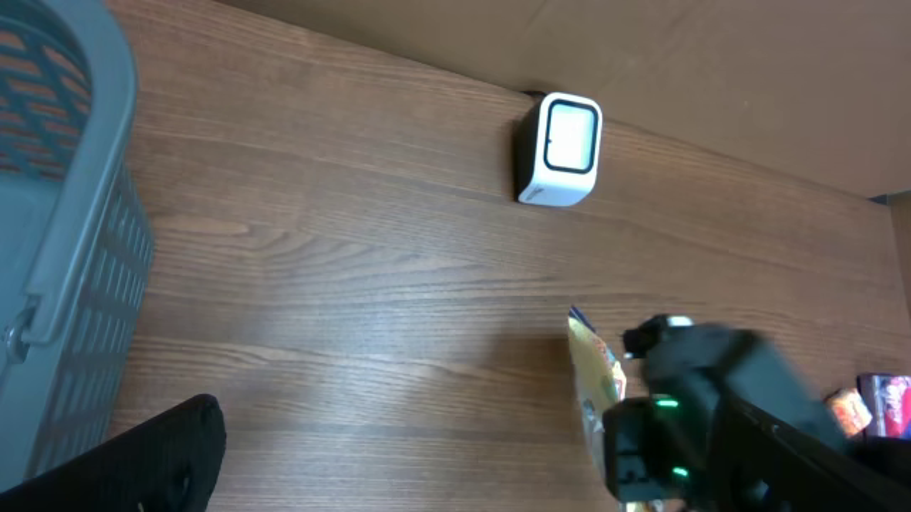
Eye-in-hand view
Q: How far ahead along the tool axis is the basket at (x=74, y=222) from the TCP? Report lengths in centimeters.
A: 11.0
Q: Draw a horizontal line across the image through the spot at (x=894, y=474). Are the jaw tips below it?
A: no
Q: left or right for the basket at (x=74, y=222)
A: left
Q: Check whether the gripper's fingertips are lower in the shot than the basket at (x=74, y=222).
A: yes
